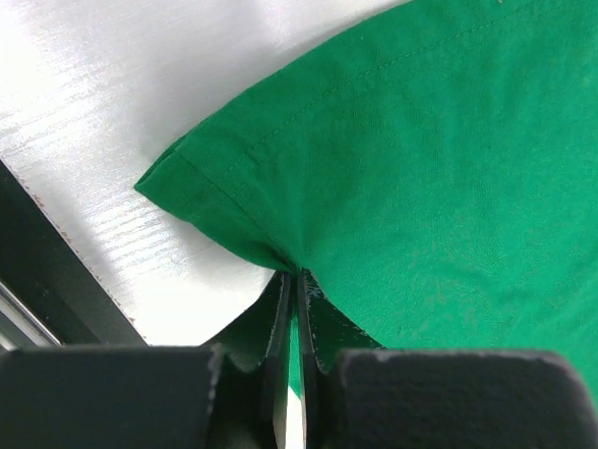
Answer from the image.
(1) Determine whether the spot at <559, 200> is positioned farther from the camera than the spot at <182, 253>. Write 1 for yes and 0 for no.
Solution: 1
(2) Work out how far the spot at <222, 16> is from the camera's viewpoint. Answer in inches.
Solution: 4.3 inches
(3) Checking: how far is the spot at <222, 16> from the spot at <324, 300>, in inches?
Solution: 3.3 inches
(4) Measure the straight-line distance from the spot at <211, 256> to the spot at <559, 200>. Answer in inches.
Solution: 6.2 inches
(5) Please determine how far apart the spot at <443, 413> and the spot at <182, 253> are. Answer in inches.
Solution: 5.0 inches
(6) Give me the depth of the spot at <211, 256>. Answer in inches.
Solution: 5.8 inches
(7) Work out which of the spot at <443, 413> and the spot at <189, 108> is closer to the camera.
Solution: The spot at <443, 413>
(8) Can you tell how far the spot at <324, 300> is from the camera, in inches?
Solution: 4.2 inches
